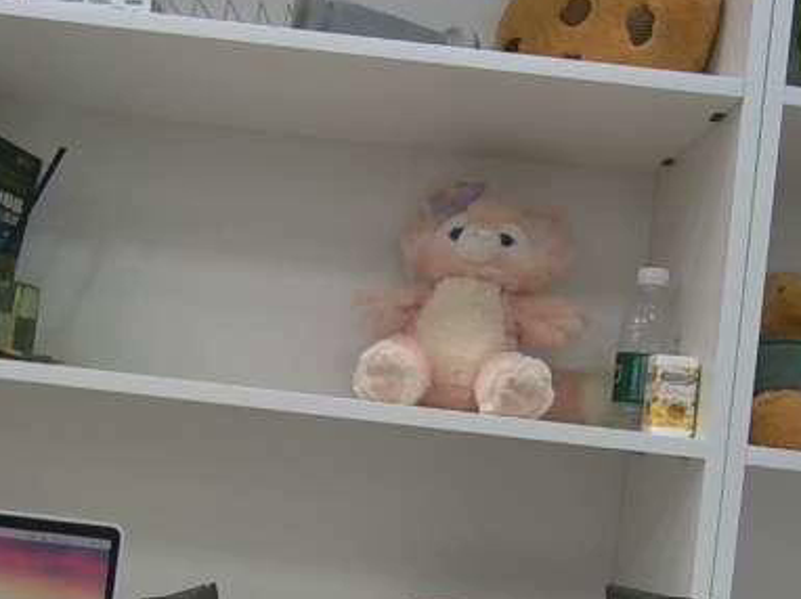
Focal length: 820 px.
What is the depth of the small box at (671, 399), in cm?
80.0
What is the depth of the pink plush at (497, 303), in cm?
89.3
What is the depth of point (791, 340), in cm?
90.2
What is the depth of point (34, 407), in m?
1.00
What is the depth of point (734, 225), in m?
0.77
